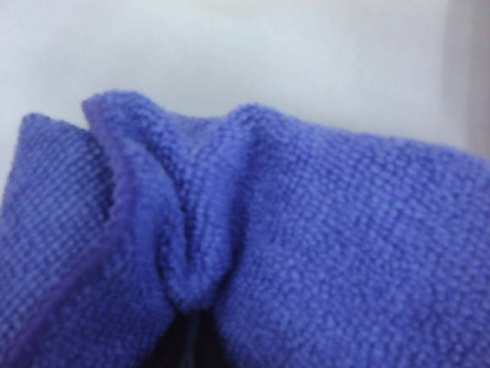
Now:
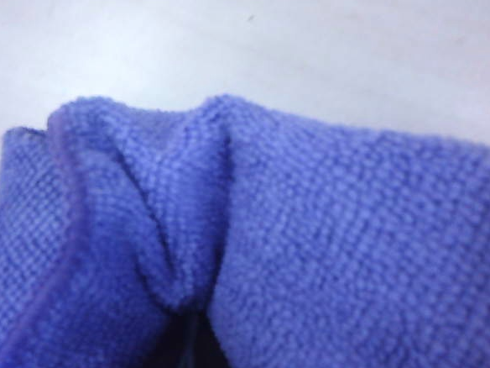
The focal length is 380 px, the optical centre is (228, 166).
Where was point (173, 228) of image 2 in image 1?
moved
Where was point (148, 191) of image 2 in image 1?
moved
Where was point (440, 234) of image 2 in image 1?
moved
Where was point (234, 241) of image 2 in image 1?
moved
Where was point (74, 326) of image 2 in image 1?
moved
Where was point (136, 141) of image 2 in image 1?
moved
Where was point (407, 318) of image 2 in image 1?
moved
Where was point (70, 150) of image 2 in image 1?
moved
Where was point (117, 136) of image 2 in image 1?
moved
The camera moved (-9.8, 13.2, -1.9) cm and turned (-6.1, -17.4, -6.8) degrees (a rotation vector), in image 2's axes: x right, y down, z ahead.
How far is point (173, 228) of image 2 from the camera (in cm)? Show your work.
In image 1: it moved, so can't triangulate
Depth ≈ 7.9 cm
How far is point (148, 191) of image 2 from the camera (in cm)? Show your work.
In image 1: it moved, so can't triangulate
Depth ≈ 7.8 cm
